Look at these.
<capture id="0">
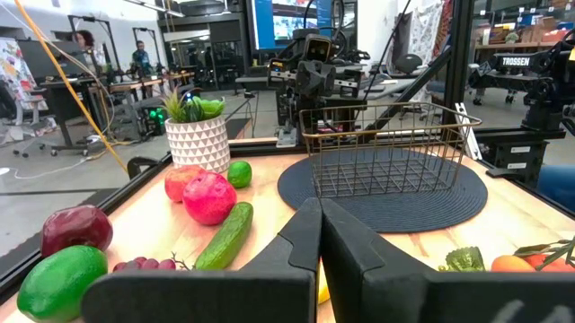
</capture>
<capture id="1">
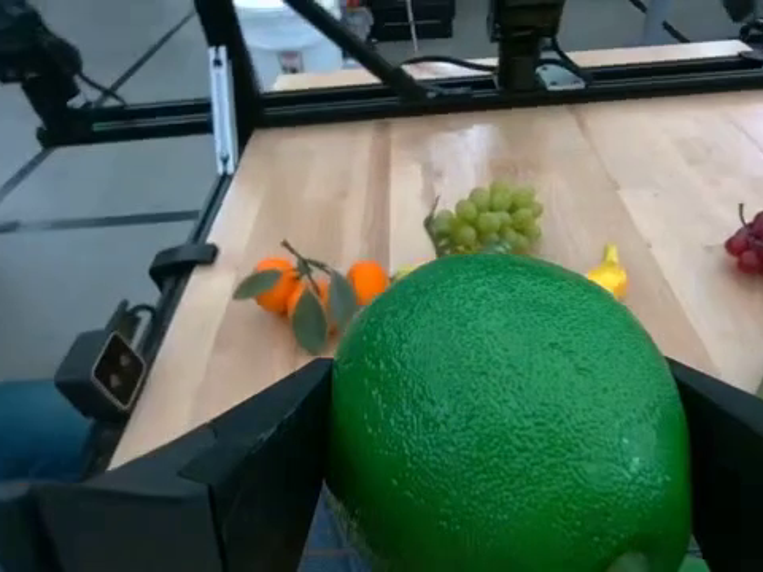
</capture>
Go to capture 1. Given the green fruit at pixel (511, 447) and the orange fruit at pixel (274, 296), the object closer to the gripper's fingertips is the green fruit.
